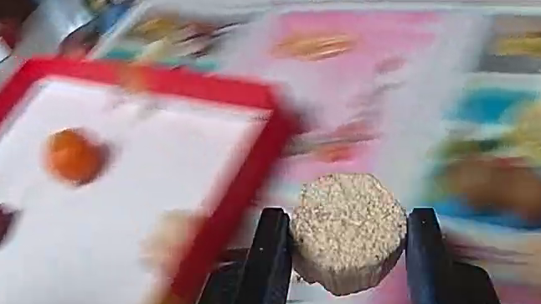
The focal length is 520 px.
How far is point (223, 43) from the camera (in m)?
0.355
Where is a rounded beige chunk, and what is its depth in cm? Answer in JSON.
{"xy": [351, 224], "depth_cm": 11.7}
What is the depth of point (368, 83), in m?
0.271
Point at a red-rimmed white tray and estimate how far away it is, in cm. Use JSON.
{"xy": [188, 141], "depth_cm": 27.8}
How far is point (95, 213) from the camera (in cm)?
25.4
